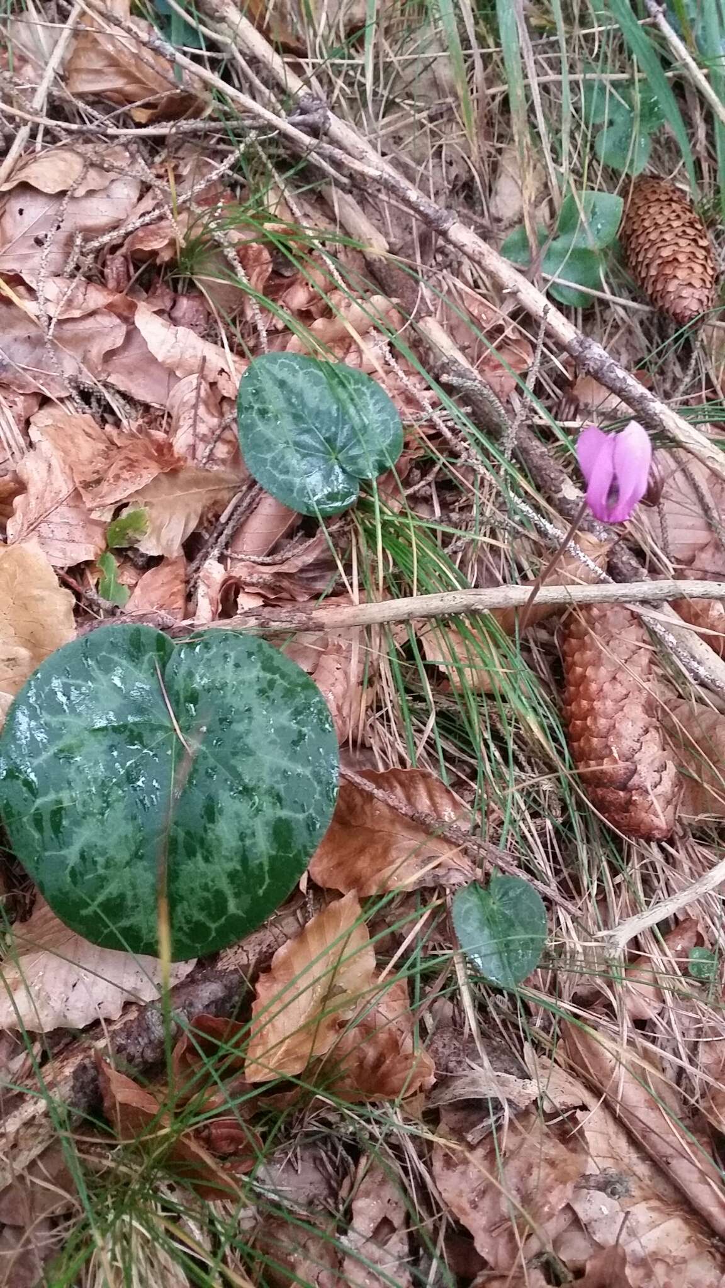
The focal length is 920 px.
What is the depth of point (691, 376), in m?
0.550
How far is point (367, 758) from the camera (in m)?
0.446
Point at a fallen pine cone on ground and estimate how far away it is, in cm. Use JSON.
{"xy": [617, 720], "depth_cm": 44.1}
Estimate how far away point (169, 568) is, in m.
0.444
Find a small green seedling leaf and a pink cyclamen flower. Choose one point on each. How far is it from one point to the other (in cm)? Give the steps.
Small green seedling leaf: pixel (315, 431), depth ≈ 45.3 cm
Pink cyclamen flower: pixel (614, 469), depth ≈ 35.7 cm
Gap in the image plane ≈ 12.7 cm
Depth gap = 45.3 - 35.7 = 9.6 cm
Straight-line distance = sqrt(gap in the image plane^2 + depth gap^2) = sqrt(12.7^2 + 9.6^2) = 15.9 cm
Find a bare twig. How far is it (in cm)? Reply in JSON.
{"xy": [459, 840], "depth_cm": 42.0}
